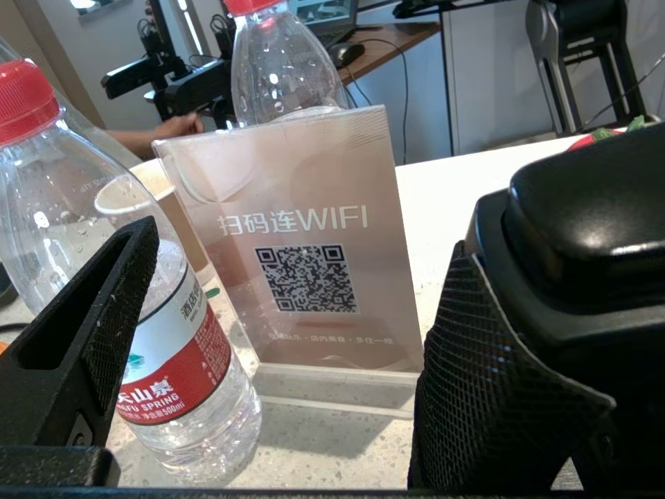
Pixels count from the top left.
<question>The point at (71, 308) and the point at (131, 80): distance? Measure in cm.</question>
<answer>approx 112.8 cm</answer>
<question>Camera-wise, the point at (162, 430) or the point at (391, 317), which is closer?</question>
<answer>Pretty sure it's the point at (162, 430).</answer>
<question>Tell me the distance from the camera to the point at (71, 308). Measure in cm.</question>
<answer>It's 9.3 cm away.</answer>
